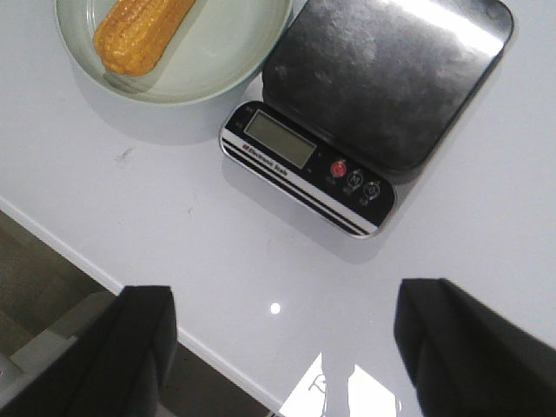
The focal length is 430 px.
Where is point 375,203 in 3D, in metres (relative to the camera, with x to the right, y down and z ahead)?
(0.073, 0.004, 0.312)

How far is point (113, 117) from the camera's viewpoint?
0.369 metres

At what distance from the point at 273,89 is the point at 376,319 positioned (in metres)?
0.191

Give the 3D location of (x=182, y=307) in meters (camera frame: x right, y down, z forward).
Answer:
(-0.075, 0.088, 0.347)

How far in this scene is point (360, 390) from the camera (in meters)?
0.325

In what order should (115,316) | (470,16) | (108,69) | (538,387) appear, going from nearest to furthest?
(538,387)
(115,316)
(470,16)
(108,69)

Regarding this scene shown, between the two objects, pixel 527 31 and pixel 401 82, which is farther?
pixel 527 31

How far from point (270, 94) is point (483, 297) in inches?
8.62

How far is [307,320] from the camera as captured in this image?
334 mm

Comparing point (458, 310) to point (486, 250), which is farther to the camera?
point (486, 250)

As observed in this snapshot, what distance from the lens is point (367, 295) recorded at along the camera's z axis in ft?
1.084

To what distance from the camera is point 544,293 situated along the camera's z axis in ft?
1.038

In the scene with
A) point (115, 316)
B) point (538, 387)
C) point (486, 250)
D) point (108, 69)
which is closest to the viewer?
point (538, 387)

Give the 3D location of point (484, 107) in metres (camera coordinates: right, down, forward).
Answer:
(0.162, -0.070, 0.333)

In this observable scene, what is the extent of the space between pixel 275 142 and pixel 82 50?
0.180 m

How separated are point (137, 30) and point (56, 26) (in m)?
0.076

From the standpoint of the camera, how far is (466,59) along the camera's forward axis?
30.0 cm

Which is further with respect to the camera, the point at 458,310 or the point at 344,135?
the point at 344,135

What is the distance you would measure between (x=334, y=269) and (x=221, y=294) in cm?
9.2

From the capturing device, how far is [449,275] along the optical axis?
325 millimetres

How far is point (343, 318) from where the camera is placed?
33.1cm

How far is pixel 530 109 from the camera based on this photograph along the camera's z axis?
0.329 m

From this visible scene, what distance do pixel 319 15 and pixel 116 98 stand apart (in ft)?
0.603
